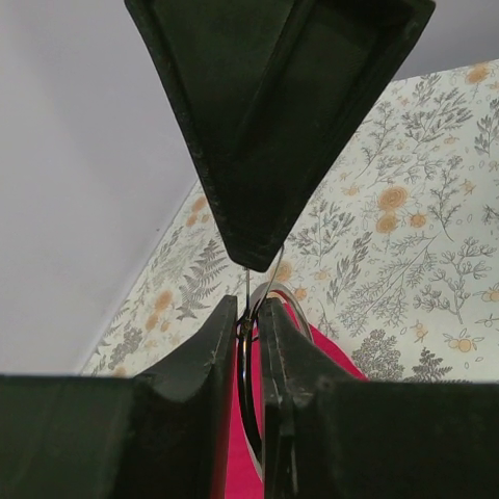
### Are my fingertips within 80 cm of the magenta cloth seen at (243, 482)? Format: JSON
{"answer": true}

